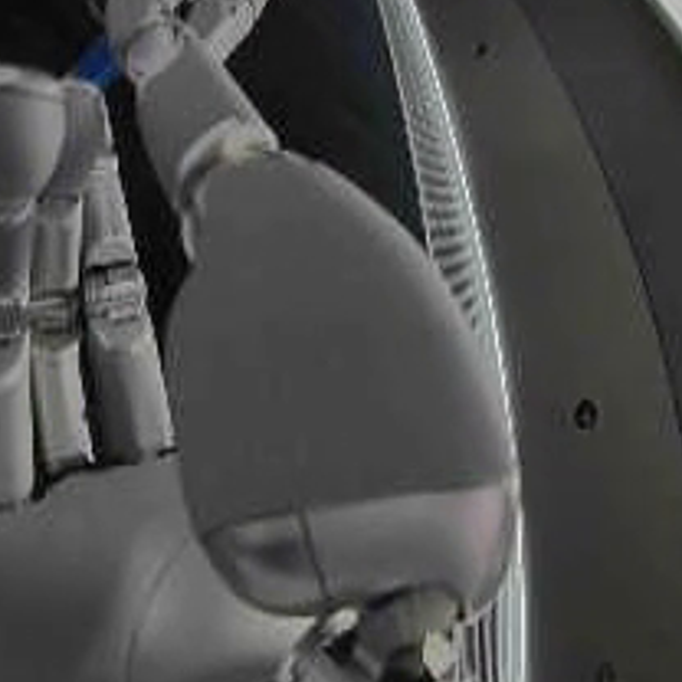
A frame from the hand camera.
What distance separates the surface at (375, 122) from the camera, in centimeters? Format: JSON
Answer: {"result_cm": 198.2}
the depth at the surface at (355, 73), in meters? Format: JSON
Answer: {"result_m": 1.924}
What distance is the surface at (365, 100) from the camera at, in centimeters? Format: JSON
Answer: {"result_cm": 194.6}
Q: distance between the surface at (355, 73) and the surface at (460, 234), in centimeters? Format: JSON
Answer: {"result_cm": 75.3}
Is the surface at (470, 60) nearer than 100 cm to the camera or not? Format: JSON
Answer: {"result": false}
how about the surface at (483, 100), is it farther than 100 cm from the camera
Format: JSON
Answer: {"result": true}
